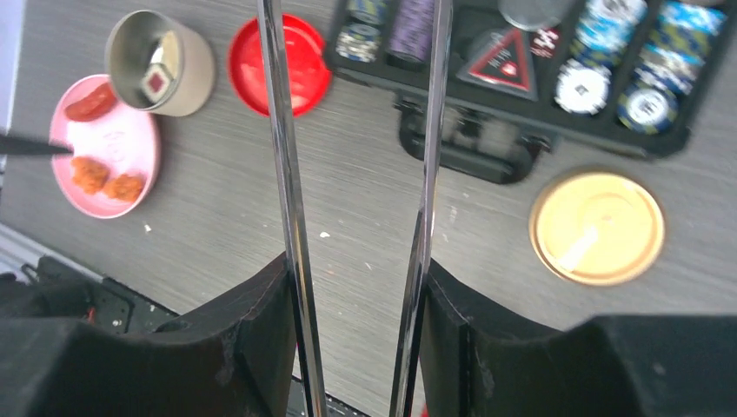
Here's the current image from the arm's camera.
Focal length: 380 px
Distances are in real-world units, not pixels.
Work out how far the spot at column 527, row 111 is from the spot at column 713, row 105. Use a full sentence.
The real-world distance between the spot at column 527, row 111 and the spot at column 713, row 105 is approximately 16.7 centimetres.
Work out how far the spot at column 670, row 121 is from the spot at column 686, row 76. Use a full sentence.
The real-world distance between the spot at column 670, row 121 and the spot at column 686, row 76 is approximately 3.4 centimetres.
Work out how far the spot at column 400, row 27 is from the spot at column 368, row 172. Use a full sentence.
The real-world distance between the spot at column 400, row 27 and the spot at column 368, row 172 is approximately 15.5 centimetres.
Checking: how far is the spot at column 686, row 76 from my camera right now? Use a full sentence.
The distance between the lens and the spot at column 686, row 76 is 28.7 centimetres.
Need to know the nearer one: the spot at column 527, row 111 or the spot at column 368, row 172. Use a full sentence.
Of the two, the spot at column 527, row 111 and the spot at column 368, row 172, the one nearest the camera is the spot at column 527, row 111.
